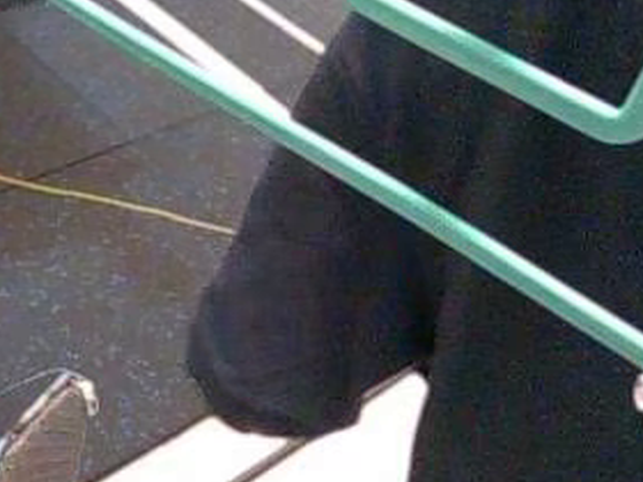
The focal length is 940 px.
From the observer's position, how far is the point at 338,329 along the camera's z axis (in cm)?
38.0

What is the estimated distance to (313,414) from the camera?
0.398 m

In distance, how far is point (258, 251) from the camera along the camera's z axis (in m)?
0.376

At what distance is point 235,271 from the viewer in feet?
1.268

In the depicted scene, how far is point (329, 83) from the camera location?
0.328m

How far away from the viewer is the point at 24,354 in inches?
41.45

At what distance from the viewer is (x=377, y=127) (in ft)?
1.050
